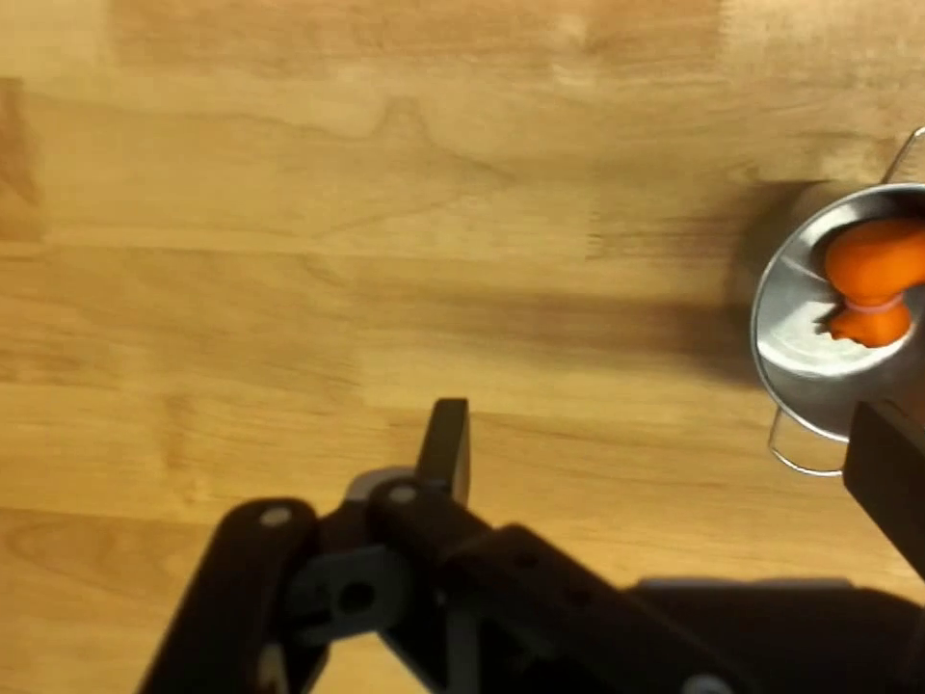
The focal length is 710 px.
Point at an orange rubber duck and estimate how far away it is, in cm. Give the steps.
Location: (893, 253)
Edges: (890, 218), (894, 341)
Apparent size = √((894 - 890)² + (341 - 218)²) = 123 px
Real size ≈ 5.2 cm
Distance from the camera = focal length × real size / apparent size = 710 × 5.2 / 123 = 30.0 cm
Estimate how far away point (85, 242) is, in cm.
35.5
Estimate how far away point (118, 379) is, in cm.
37.6
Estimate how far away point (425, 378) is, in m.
0.35
